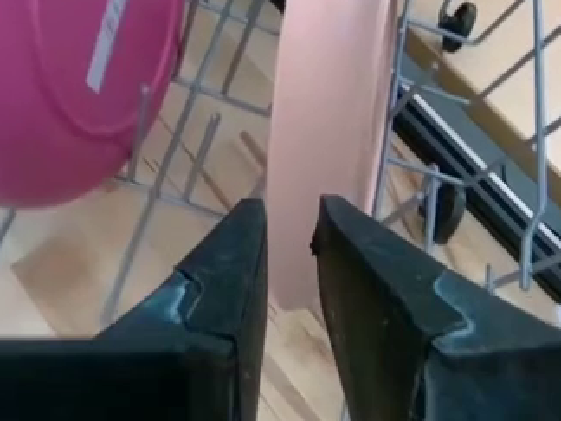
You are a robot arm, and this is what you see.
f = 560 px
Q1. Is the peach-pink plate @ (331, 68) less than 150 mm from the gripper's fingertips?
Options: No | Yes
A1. Yes

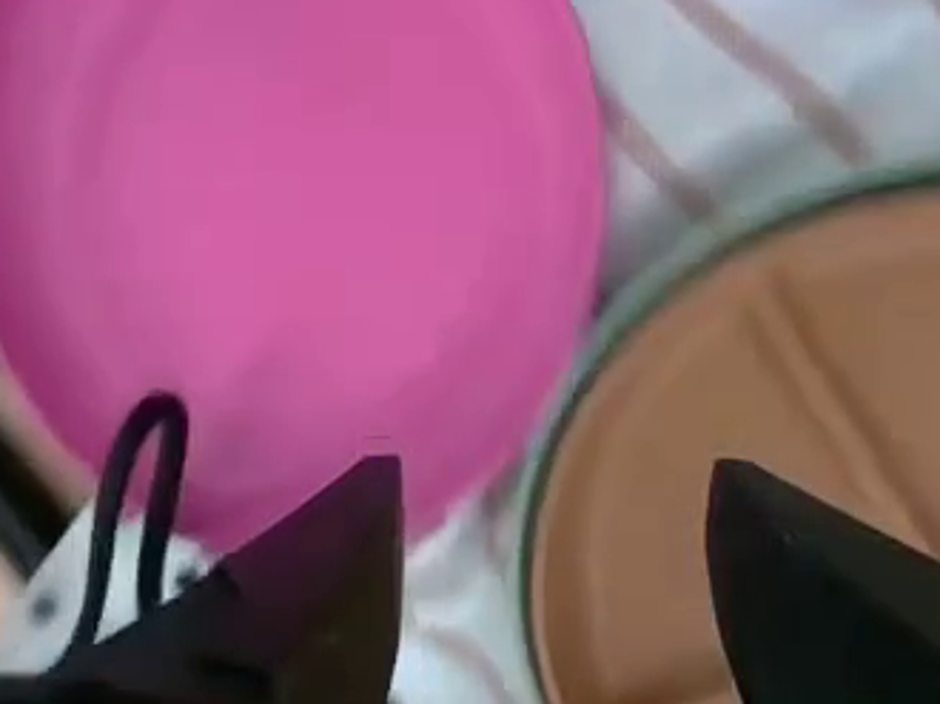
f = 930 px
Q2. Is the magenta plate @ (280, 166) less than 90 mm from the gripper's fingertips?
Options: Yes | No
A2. No

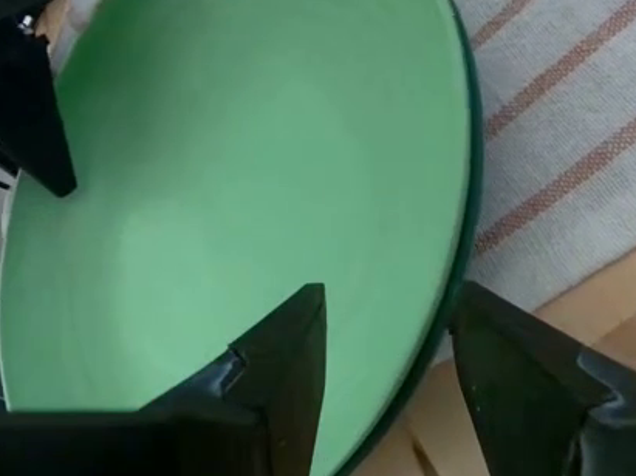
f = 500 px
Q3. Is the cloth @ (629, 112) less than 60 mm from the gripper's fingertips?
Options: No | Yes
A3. No

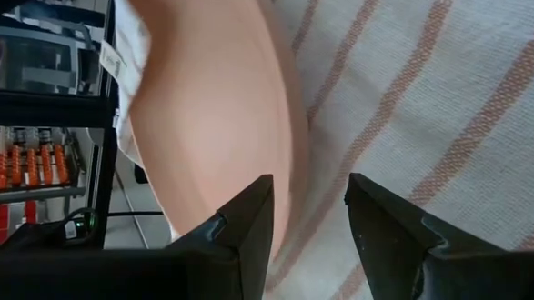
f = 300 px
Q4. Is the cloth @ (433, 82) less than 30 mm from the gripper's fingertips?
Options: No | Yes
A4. No

